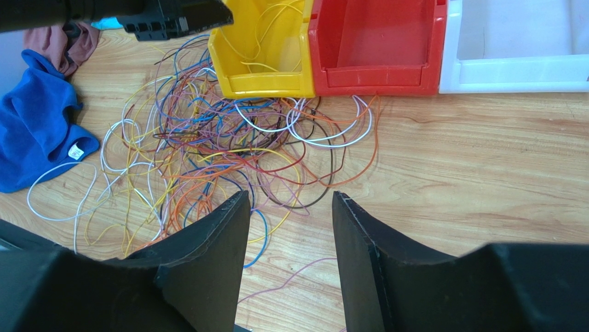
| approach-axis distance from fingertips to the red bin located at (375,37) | 10 in. |
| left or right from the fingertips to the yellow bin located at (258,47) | Left. |
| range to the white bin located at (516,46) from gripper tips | 12 in. |
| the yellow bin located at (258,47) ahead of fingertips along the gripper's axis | 12 in. |
